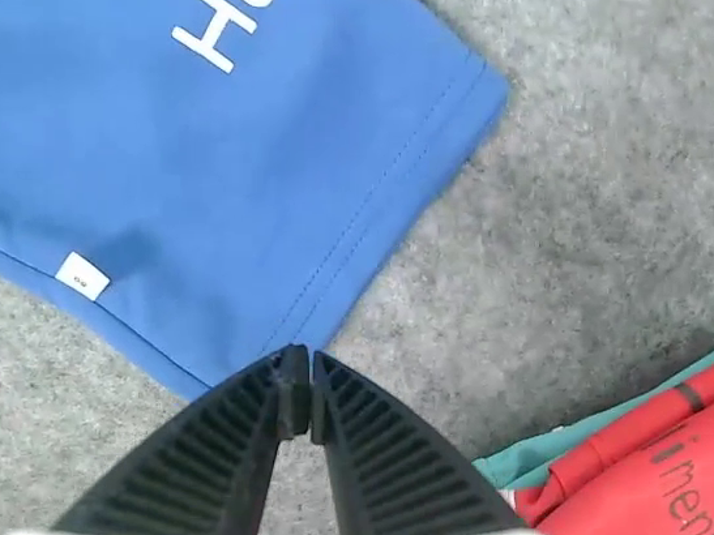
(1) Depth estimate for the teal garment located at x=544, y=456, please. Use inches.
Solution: Close to 8.9in.
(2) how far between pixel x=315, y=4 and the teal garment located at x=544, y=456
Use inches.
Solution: ~7.1in
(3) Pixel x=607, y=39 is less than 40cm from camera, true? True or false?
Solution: True
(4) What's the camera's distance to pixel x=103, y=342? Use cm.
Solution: The depth is 21.4cm.
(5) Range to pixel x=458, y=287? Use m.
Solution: Maybe 0.223m.
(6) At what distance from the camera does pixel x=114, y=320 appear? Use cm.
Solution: 19.2cm or so.
